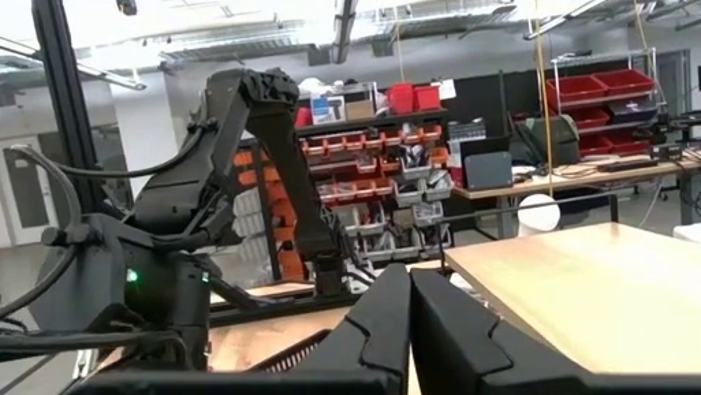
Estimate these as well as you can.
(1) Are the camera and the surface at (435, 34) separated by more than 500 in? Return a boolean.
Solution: False
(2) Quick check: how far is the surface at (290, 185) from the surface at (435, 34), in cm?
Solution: I'd say 457.8 cm.
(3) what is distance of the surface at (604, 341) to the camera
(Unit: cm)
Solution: 22.8 cm, roughly.
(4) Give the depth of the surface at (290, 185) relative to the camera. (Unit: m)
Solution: Depth: 0.675 m.
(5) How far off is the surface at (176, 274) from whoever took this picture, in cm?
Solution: The surface at (176, 274) sits about 33.5 cm away.
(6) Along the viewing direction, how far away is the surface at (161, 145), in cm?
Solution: Maybe 494.7 cm.
